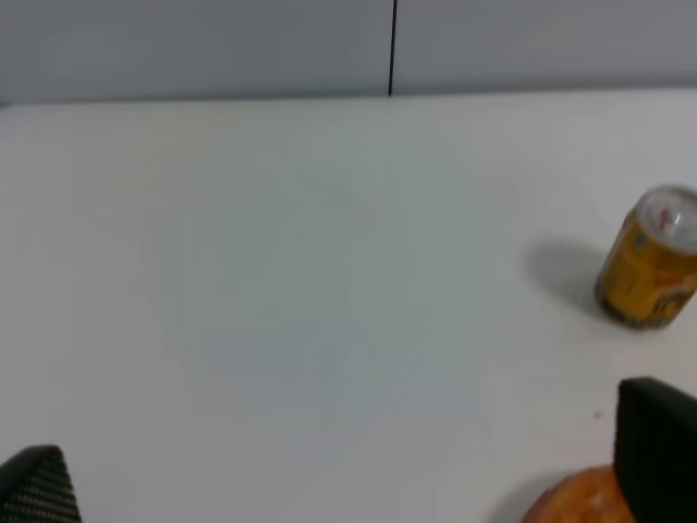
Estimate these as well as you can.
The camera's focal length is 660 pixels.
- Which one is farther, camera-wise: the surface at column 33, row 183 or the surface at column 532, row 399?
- The surface at column 33, row 183
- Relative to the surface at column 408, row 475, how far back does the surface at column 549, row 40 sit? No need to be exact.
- 9 in
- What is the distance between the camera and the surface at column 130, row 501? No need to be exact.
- 13 in
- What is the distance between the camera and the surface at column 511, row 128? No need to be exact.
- 21 in
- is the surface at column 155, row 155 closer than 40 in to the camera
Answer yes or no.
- Yes
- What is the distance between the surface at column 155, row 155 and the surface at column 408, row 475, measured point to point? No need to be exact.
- 12 in
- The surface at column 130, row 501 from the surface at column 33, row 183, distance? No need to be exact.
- 11 in
